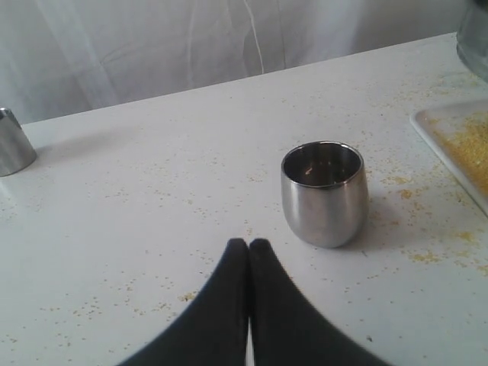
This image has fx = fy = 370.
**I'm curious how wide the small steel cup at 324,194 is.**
Something like 6.9 centimeters.

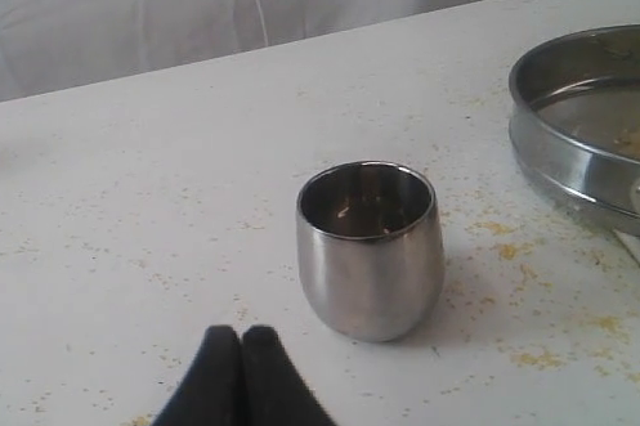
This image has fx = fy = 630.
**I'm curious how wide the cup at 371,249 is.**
Something like 6.9 centimeters.

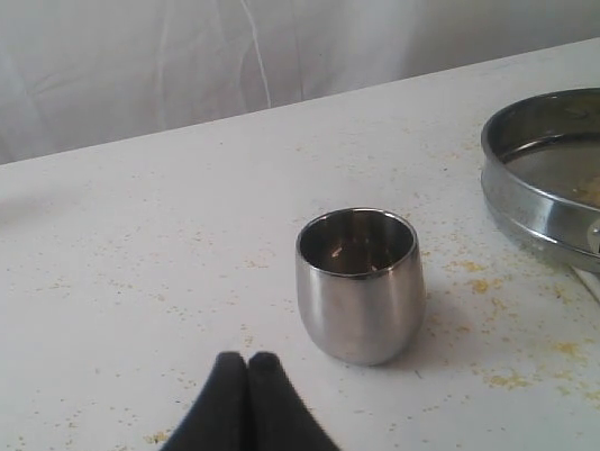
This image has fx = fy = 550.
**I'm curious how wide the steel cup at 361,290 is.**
Something like 6.9 centimeters.

